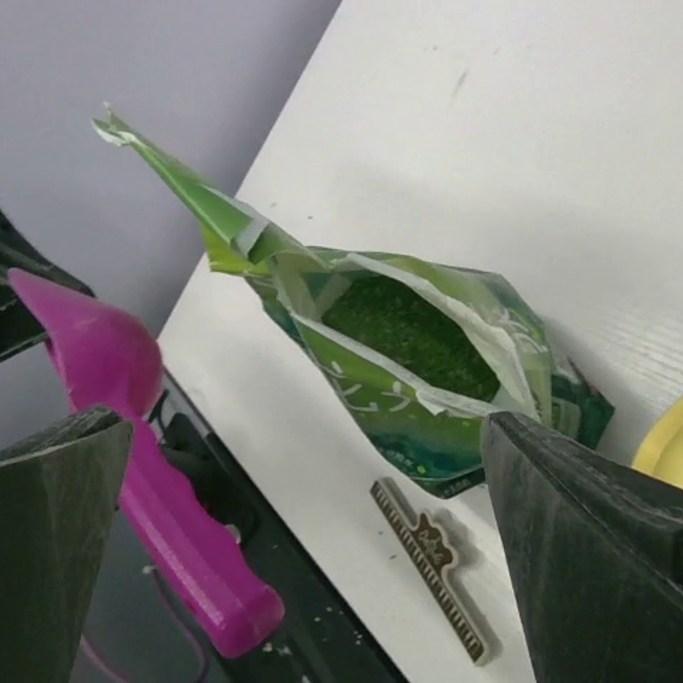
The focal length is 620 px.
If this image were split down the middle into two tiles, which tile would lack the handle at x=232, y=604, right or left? right
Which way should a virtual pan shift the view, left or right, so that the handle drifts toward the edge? right
